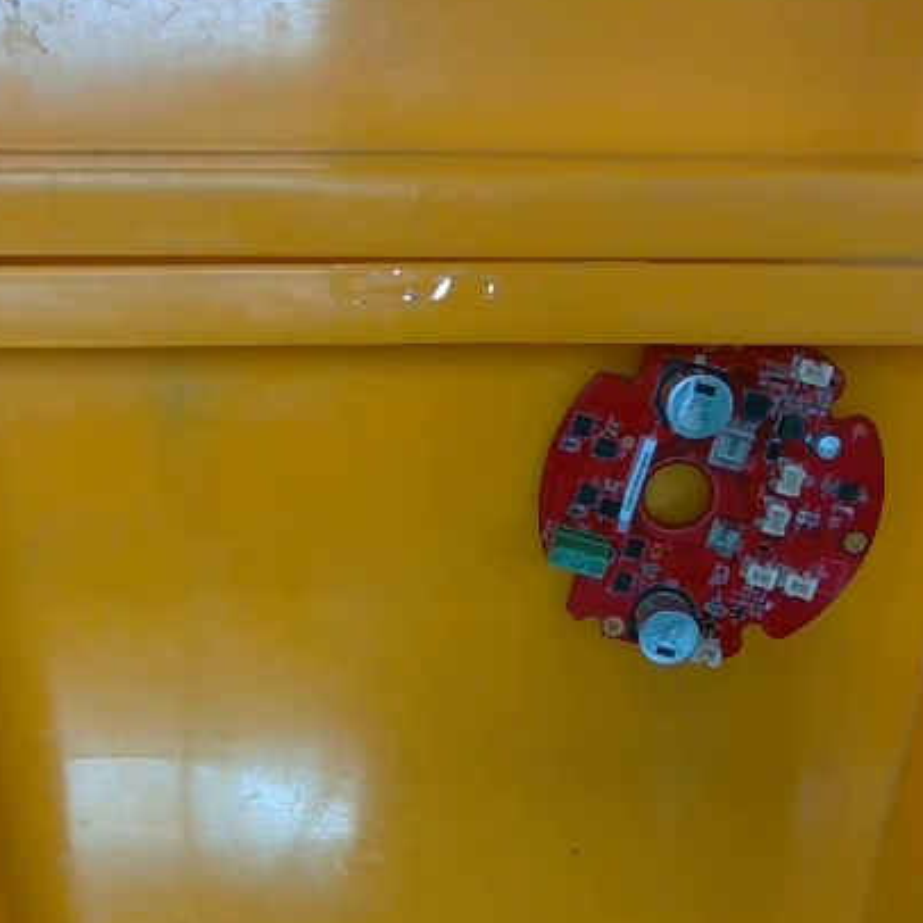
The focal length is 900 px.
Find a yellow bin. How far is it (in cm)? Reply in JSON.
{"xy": [239, 319], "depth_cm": 17.0}
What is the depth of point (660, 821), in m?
0.296
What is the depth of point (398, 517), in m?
0.254
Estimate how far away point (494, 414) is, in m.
0.243
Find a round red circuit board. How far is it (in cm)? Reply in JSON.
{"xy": [790, 510], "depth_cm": 24.0}
